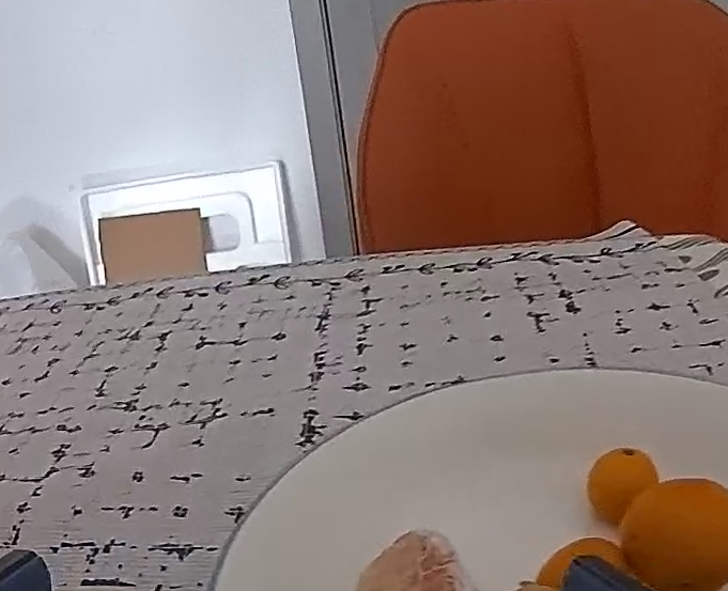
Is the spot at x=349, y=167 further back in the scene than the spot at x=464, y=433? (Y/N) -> Y
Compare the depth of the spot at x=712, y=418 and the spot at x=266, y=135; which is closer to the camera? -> spot at x=712, y=418
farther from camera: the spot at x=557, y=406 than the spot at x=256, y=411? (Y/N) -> N
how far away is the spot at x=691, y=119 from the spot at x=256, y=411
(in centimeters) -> 58.8
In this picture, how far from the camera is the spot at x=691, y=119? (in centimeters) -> 73.9
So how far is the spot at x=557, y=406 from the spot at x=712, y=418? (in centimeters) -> 5.6
